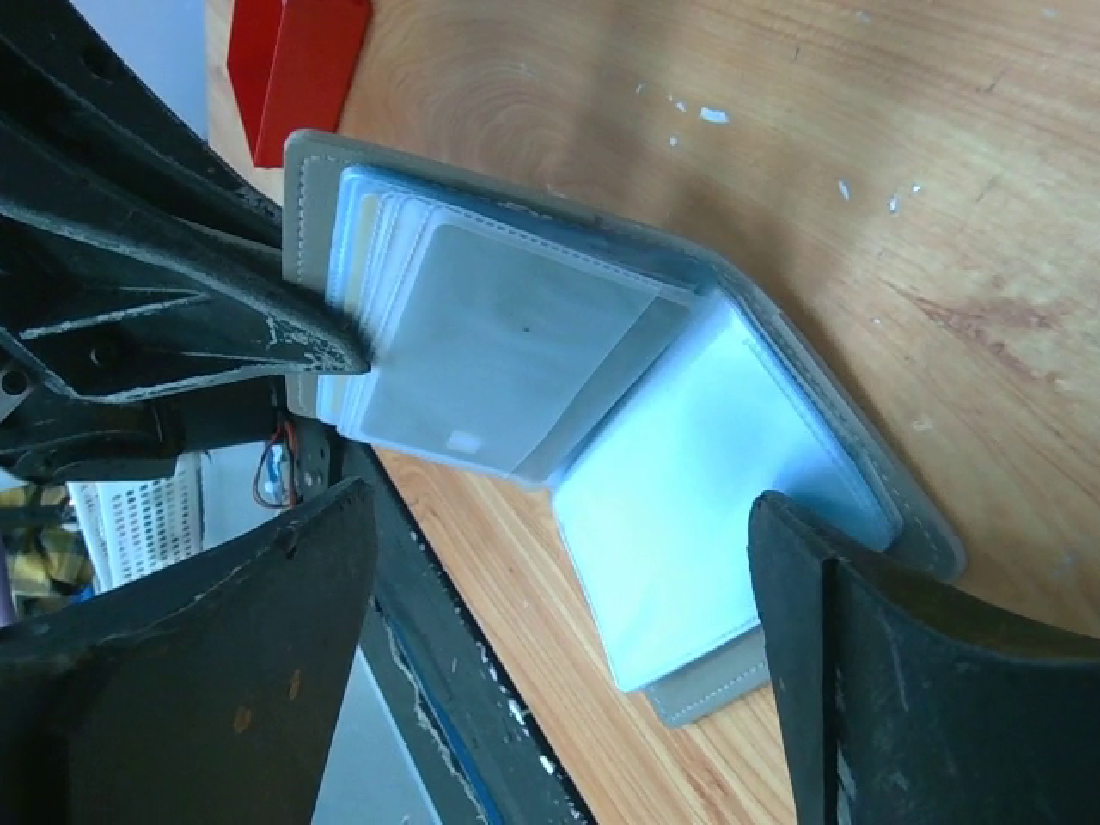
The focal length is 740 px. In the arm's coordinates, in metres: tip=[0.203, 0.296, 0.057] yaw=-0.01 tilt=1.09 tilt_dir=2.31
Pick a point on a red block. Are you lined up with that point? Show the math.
Red block: pixel (296, 38)
Where the gripper would land, going straight down: (678, 471)
Offset right in the picture ≈ -0.198 m
Offset up in the picture ≈ 0.140 m
Picture right, in the arm's axes = (cos(yaw), sin(yaw)) = (cos(-0.01), sin(-0.01)) = (1.000, -0.010)
Picture up, in the arm's axes = (-sin(yaw), cos(yaw)) = (0.010, 1.000)
Move = offset right × picture right + offset up × picture up = -0.198 × (1.000, -0.010) + 0.140 × (0.010, 1.000) = (-0.197, 0.142) m
New position = tip + move = (0.203, 0.296) + (-0.197, 0.142) = (0.006, 0.438) m
Length of the move = √((-0.197)² + 0.142²) = 0.243 m
Lined up (within 0.02 m)? 0.243 ≥ 0.02, so no
